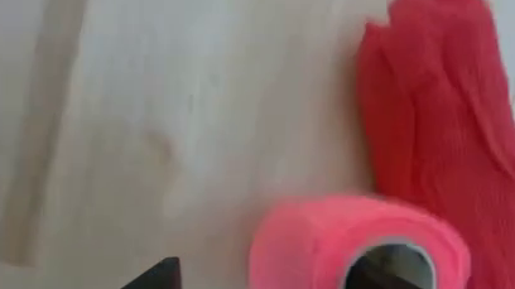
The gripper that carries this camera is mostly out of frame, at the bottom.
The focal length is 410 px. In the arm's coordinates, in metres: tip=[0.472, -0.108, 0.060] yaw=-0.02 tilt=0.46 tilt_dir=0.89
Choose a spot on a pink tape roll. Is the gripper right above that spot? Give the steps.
Pink tape roll: at (318, 232)
Going straight down, the gripper lands at: (225, 259)
Gap right in the picture ≈ 0.016 m
Gap up in the picture ≈ 0.011 m
Picture right, in the arm's axes = (cos(yaw), sin(yaw)) = (cos(-0.02), sin(-0.02)) = (1.000, -0.020)
Picture up, in the arm's axes = (-sin(yaw), cos(yaw)) = (0.020, 1.000)
Move = gap right * picture right + gap up * picture up = 0.016 * (1.000, -0.020) + 0.011 * (0.020, 1.000) = (0.016, 0.011) m
Goal = tip + move = (0.472, -0.108) + (0.016, 0.011) = (0.488, -0.097) m
Length of the move = sqrt(0.016^2 + 0.011^2) = 0.019 m
Lined up (within 0.02 m)? 0.019 < 0.02, so yes
